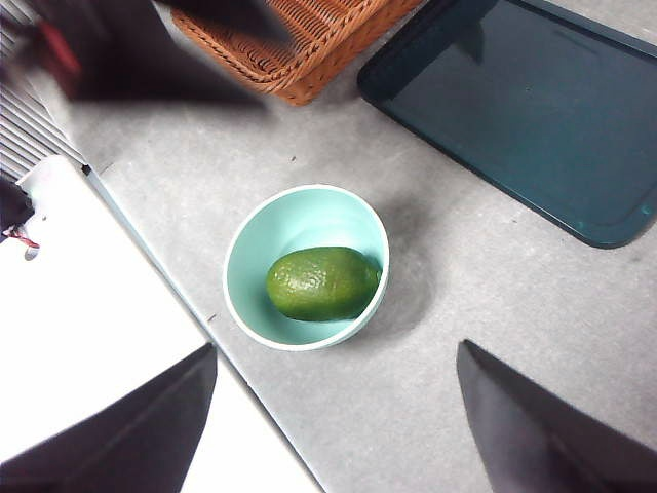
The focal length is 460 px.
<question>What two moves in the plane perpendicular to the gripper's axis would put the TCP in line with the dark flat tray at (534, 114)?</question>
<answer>15.6 cm to the right, 3.5 cm up.</answer>
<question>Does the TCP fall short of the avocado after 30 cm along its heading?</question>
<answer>No.</answer>
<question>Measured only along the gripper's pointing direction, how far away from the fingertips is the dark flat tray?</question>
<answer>27.6 cm.</answer>
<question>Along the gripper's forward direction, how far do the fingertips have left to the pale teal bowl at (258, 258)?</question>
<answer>22.0 cm.</answer>
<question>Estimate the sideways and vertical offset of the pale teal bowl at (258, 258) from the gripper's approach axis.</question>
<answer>6.0 cm to the left, 6.5 cm down.</answer>
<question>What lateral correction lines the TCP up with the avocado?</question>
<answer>0.9 cm to the left.</answer>
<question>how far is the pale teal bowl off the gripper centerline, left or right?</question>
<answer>6.0 cm to the left.</answer>
